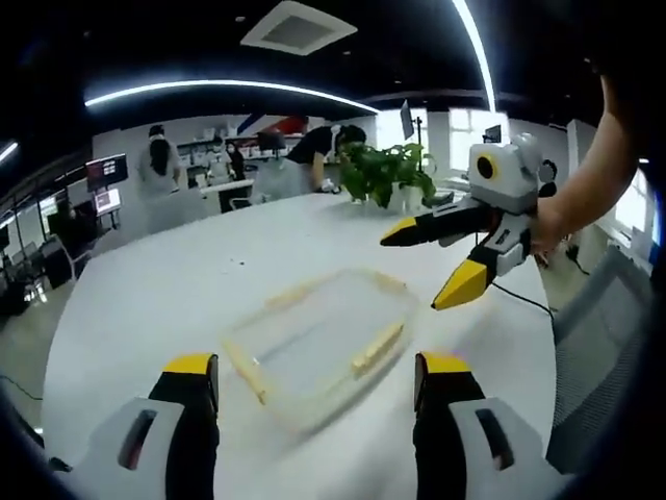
how much deeper in the frame is the spot at (297, 115) than the spot at (451, 161)
Measure in meters. About 0.85 m
Which would the camera see as farther away: the spot at (203, 206) or the green potted plant at (385, 172)? The spot at (203, 206)
Could you estimate how far the spot at (350, 436) is from the camera, in meters? About 0.14 m
Estimate how far from the lens the spot at (319, 170) is. Measure in meters. About 1.55 m
the depth at the spot at (467, 275), in meters? About 0.14 m
please estimate depth for the spot at (271, 95)
Measure in meters. About 4.29 m
